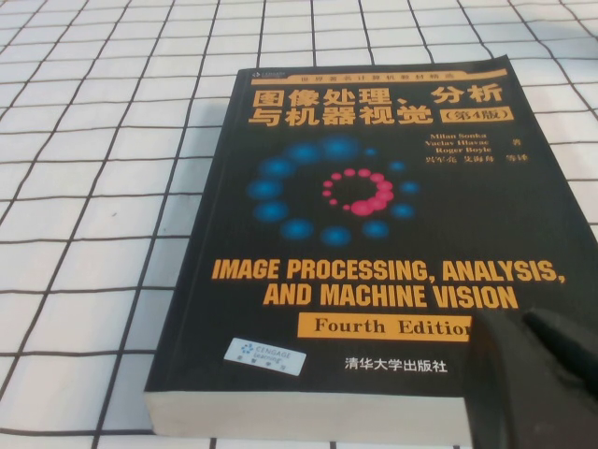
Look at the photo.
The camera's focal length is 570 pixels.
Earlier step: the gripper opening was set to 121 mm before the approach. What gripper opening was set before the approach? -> The gripper opening was set to 121 mm.
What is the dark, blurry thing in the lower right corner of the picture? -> It looks like part of the gripper that is near the camera.
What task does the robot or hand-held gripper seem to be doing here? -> It seems to be reaching toward a thick book, perhaps to pick it up or move it.
Can you tell if the surface at (99, 395) is more than 0.13 m away from the camera? -> yes
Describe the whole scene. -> A thick black paperback with Chinese and English text on its cover lies on a white surface with a grid of dark lines. The cover shows rings of blue and pink dots, and a dark, blurry shape that is likely part of the gripper shows at the lower right.
What distance separates the black book near (355, 235) from the camera? Give it in metres. Roughly is fine. Leave out the unit. -> 0.28
